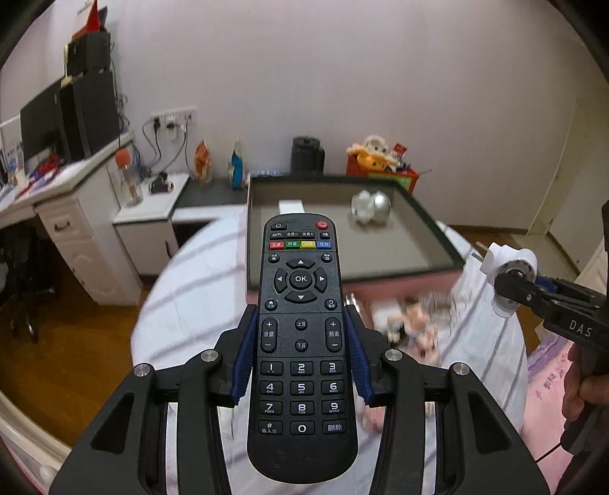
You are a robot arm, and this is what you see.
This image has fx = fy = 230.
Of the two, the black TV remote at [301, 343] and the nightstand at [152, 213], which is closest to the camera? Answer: the black TV remote
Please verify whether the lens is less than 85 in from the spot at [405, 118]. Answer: yes
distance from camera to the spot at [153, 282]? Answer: around 1080 mm
